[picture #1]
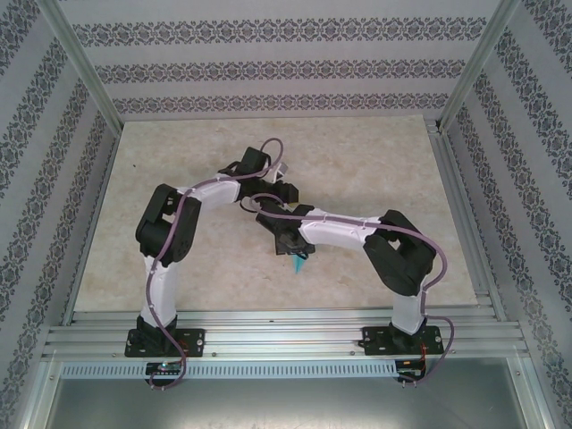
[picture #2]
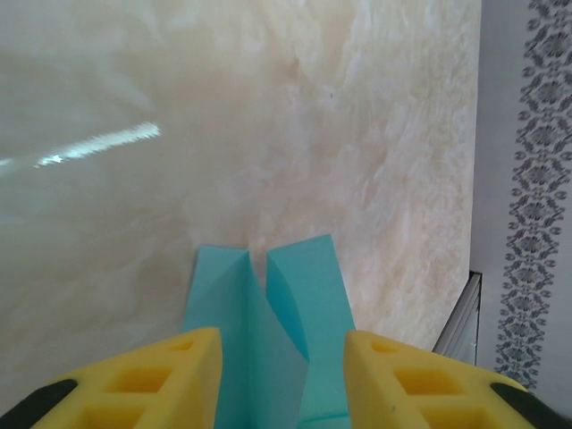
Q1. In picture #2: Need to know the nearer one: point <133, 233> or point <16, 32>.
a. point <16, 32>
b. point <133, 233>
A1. a.

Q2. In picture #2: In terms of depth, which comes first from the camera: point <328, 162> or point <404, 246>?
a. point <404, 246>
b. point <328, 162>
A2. b.

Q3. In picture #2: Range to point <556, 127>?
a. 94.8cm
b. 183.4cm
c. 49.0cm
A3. c.

